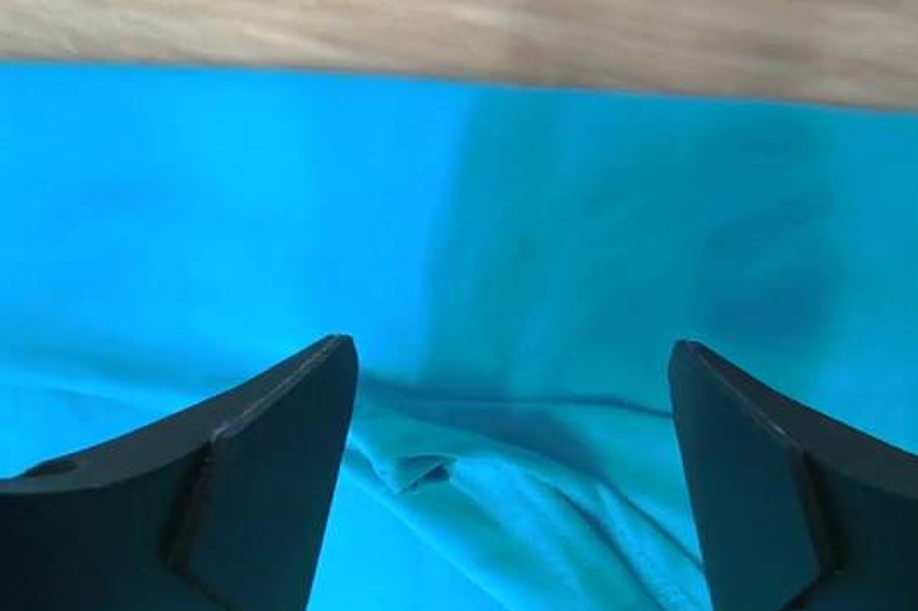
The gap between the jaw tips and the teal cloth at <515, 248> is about 4.4cm.
